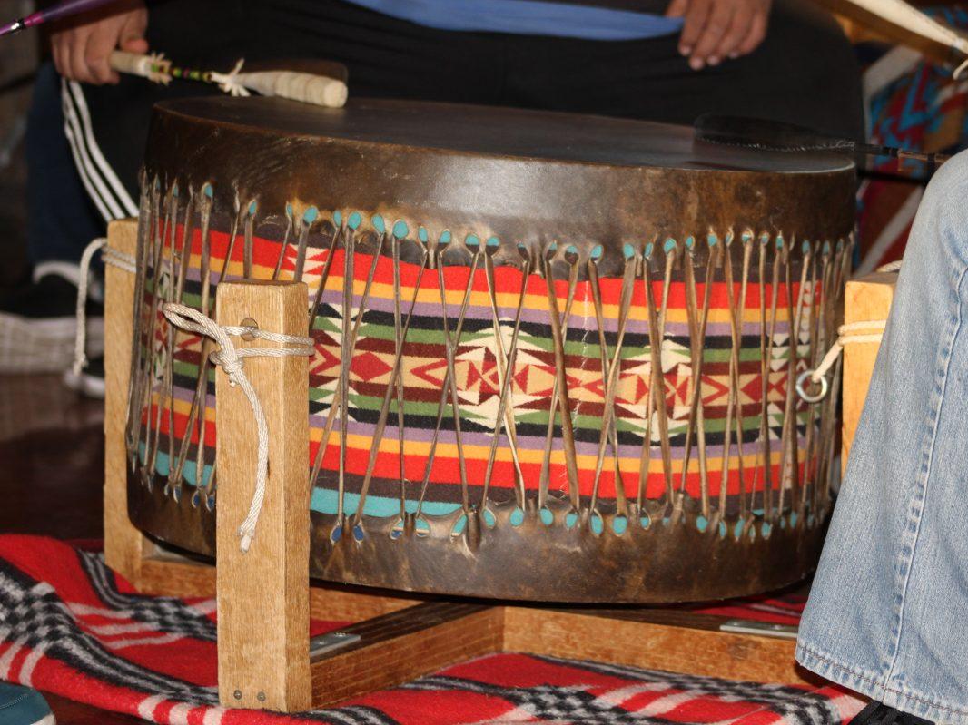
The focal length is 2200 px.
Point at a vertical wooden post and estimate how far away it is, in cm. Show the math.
Pixel: (281, 521)
Edges: (261, 282), (265, 707)
Size in the image = sqrt((265 - 261)**2 + (707 - 282)**2) = 425 px
Actual size ~ 39.7 cm
Depth = focal length * actual size / size in the image = 2200 * 39.7 / 425 = 205.5 cm
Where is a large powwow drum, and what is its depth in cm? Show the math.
Pixel: (503, 343)
Edges: (138, 272), (830, 408)
Size in the image = sqrt((830 - 138)**2 + (408 - 272)**2) = 705 px
Actual size ~ 67.2 cm
Depth = focal length * actual size / size in the image = 2200 * 67.2 / 705 = 209.7 cm
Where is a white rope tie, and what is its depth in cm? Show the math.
Pixel: (241, 380)
Edges: (230, 328), (247, 550)
Size in the image = sqrt((247 - 230)**2 + (550 - 328)**2) = 223 px
Actual size ~ 20.5 cm
Depth = focal length * actual size / size in the image = 2200 * 20.5 / 223 = 202.2 cm
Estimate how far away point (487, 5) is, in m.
2.889
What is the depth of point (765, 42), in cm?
298.8
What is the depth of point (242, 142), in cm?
209.9
